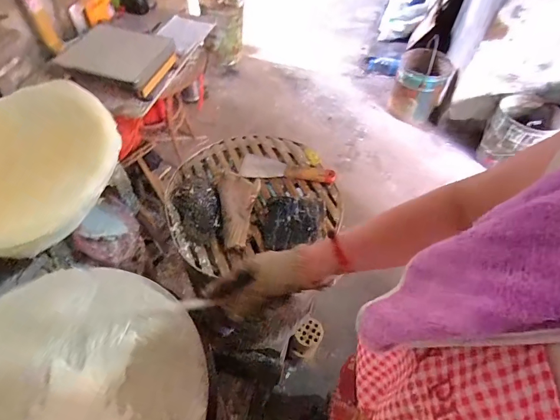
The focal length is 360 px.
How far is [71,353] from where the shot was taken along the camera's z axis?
1.555 ft

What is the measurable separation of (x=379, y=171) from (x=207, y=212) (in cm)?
129.6

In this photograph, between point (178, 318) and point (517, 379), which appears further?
point (178, 318)

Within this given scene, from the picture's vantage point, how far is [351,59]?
2.336 m

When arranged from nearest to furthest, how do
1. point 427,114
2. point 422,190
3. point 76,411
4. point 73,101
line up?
point 76,411, point 73,101, point 422,190, point 427,114

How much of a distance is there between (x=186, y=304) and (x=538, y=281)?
413mm

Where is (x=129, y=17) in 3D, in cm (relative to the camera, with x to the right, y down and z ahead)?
(-65.5, -83.7, 154.8)

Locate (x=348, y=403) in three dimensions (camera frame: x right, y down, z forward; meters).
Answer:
(0.094, 0.266, 0.489)

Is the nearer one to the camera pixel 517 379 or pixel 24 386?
pixel 517 379

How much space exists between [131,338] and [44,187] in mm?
331

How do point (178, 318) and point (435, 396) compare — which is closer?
point (435, 396)

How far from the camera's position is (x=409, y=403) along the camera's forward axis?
265 mm

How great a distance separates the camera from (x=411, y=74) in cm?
196.6

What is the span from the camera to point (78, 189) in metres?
0.631

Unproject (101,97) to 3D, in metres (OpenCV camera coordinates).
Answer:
(-0.616, -0.388, 1.231)

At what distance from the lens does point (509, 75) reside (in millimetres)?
1822

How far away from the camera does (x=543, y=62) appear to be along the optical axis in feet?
5.743

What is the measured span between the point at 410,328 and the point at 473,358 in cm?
4.3

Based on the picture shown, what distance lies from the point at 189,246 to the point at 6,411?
0.351 m

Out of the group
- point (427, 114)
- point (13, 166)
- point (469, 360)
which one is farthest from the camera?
point (427, 114)

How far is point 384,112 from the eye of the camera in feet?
6.907

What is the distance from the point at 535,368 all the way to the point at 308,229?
1.697ft

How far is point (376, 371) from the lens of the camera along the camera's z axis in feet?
1.057
